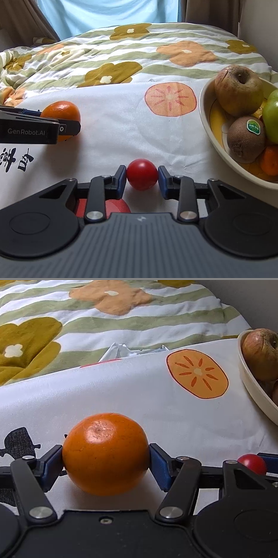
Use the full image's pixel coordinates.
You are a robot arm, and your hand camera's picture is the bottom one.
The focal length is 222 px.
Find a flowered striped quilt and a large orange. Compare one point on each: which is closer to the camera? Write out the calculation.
Flowered striped quilt: pixel (21, 312), depth ≈ 61.8 cm
Large orange: pixel (105, 453), depth ≈ 12.3 cm
Compare the depths: 12.3 < 61.8
Closer to the camera: large orange
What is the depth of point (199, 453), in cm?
19.4
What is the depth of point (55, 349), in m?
0.51
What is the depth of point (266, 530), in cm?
4.3
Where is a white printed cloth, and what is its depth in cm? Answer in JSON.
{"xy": [139, 395], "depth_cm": 23.1}
